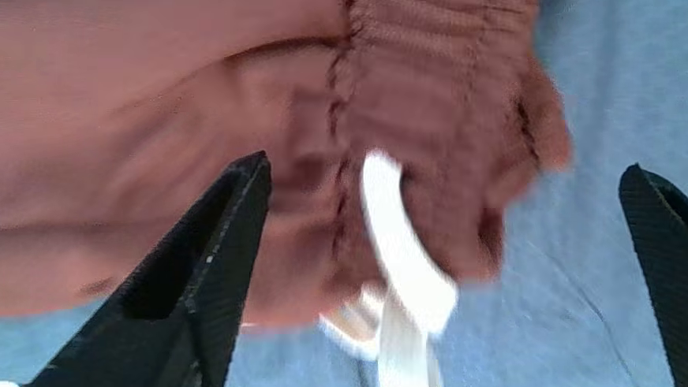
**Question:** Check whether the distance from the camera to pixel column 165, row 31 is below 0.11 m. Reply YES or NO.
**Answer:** NO

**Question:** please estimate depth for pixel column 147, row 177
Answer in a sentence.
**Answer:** The estimated depth of pixel column 147, row 177 from the camera is 0.193 m.

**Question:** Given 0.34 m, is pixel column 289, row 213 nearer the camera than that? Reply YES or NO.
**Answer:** YES

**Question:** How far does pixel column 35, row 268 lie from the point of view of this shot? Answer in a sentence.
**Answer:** From where the picture was taken, pixel column 35, row 268 is about 0.201 m away.

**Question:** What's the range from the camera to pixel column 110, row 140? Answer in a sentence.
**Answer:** The camera sees pixel column 110, row 140 at a depth of 0.190 m.

